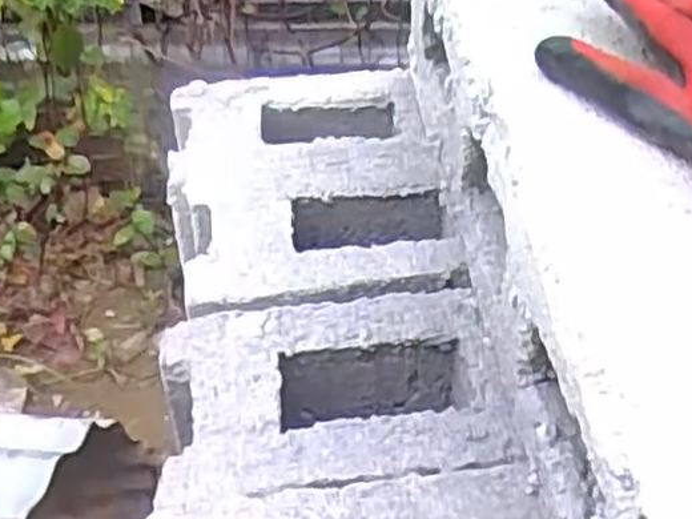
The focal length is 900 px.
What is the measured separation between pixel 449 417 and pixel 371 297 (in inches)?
2.80

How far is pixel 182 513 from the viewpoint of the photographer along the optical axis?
0.330m

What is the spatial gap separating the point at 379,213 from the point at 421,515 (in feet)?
0.606

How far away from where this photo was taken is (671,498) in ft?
0.710

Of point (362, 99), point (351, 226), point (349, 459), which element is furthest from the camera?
point (362, 99)

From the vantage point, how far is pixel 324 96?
52.7 cm

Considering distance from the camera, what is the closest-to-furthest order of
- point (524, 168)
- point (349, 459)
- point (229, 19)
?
point (524, 168), point (349, 459), point (229, 19)

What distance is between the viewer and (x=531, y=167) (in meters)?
0.311

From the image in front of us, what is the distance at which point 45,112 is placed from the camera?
1692 millimetres

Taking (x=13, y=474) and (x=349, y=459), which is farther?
(x=13, y=474)

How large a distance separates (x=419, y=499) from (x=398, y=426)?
1.50 inches

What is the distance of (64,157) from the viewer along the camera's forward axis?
1469mm

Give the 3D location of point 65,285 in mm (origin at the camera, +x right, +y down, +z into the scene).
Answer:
(-486, 45, 1635)

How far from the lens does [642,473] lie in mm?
223

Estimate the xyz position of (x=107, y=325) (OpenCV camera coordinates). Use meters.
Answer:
(-0.409, 0.113, 1.608)

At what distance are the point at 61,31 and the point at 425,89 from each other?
3.512ft

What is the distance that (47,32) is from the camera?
1428 millimetres

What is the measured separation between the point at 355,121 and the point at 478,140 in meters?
0.176

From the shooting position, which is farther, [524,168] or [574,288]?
[524,168]

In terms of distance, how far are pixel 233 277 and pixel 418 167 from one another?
4.56 inches

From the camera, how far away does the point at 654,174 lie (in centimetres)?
30.7

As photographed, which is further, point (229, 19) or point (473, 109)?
point (229, 19)

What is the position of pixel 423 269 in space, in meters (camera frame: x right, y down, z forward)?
(0.036, 0.005, 0.412)
